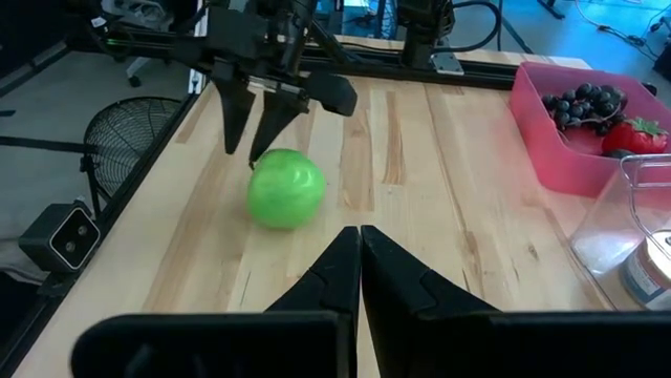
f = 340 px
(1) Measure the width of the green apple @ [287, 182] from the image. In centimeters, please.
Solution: 7.0 centimeters.
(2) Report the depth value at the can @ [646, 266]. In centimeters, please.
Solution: 31.6 centimeters.
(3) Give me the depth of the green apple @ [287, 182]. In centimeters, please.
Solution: 32.3 centimeters.
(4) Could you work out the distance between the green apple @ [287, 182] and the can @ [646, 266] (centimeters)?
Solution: 34.5 centimeters.
